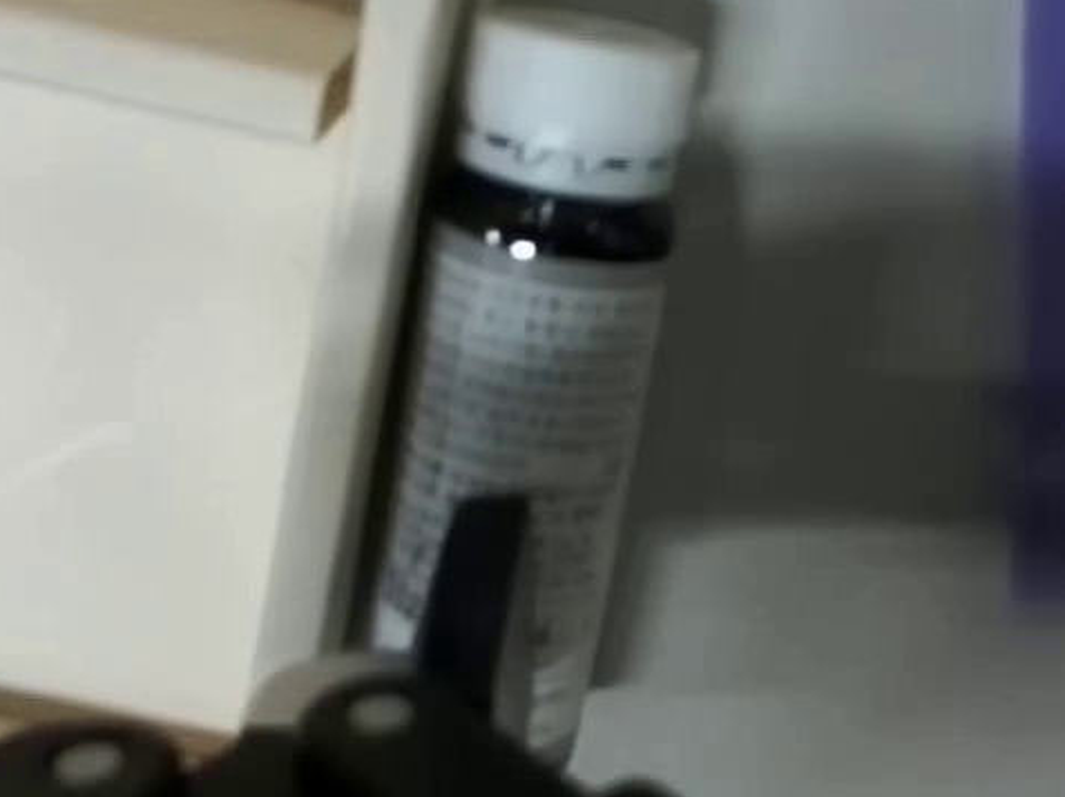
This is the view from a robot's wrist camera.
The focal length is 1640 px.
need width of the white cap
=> 21 mm
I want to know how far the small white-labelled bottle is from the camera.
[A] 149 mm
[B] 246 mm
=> A
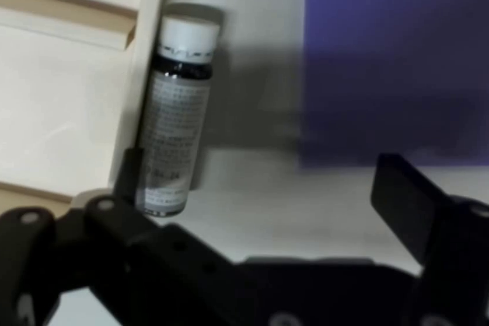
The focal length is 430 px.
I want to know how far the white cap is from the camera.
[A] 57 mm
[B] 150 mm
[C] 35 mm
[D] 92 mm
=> B
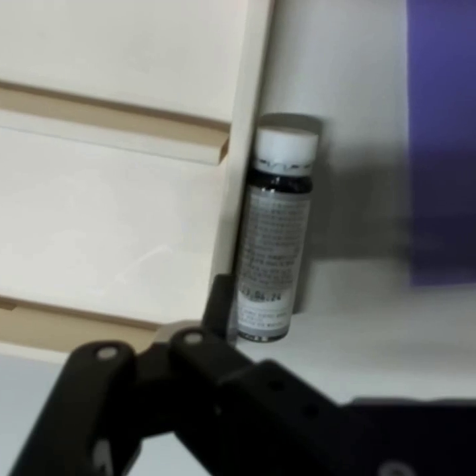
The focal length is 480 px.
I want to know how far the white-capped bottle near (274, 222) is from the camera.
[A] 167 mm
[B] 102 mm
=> A
